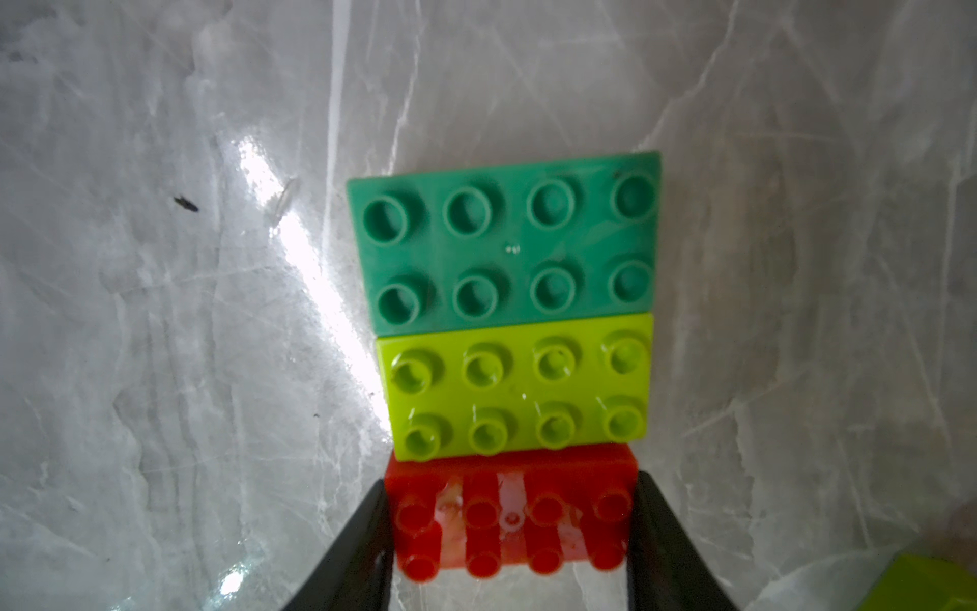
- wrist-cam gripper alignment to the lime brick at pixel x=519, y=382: right 0.007 m and up 0.038 m
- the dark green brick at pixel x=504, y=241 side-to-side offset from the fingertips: right 0.003 m
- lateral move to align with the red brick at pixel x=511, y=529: right 0.006 m
